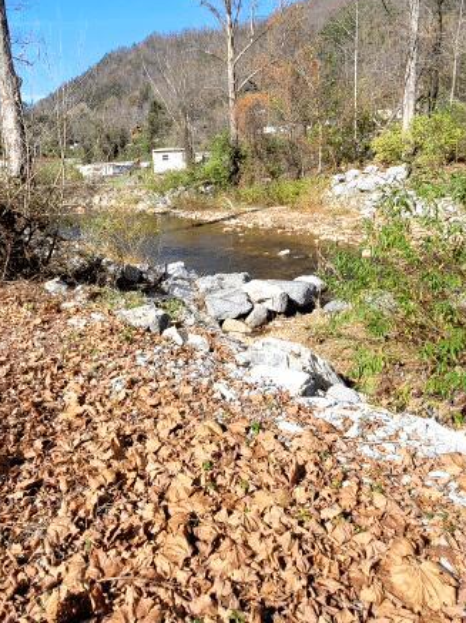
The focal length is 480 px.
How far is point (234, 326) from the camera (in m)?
6.129
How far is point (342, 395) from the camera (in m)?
3.500
